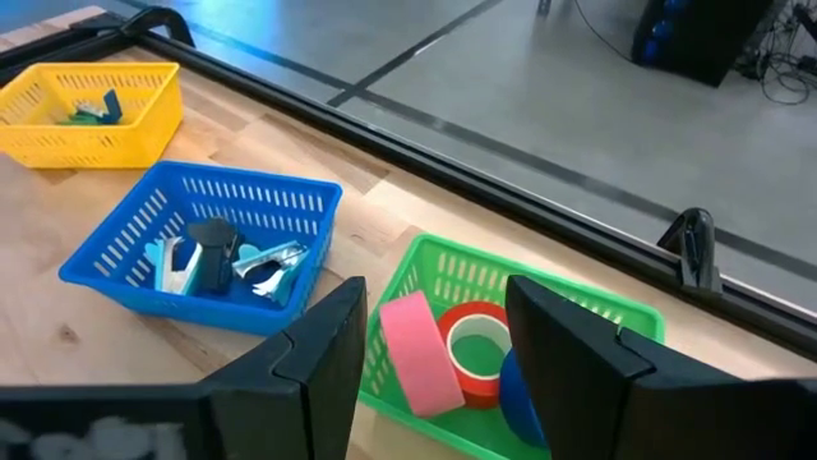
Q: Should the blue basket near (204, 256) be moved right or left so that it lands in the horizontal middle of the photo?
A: right
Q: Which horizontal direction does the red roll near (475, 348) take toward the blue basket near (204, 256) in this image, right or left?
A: left
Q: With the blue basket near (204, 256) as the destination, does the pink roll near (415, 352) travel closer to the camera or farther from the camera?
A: farther
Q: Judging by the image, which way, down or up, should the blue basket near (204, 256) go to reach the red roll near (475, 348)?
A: down
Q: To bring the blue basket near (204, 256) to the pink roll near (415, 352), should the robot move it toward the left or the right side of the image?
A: right
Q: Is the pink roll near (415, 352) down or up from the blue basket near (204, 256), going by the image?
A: down
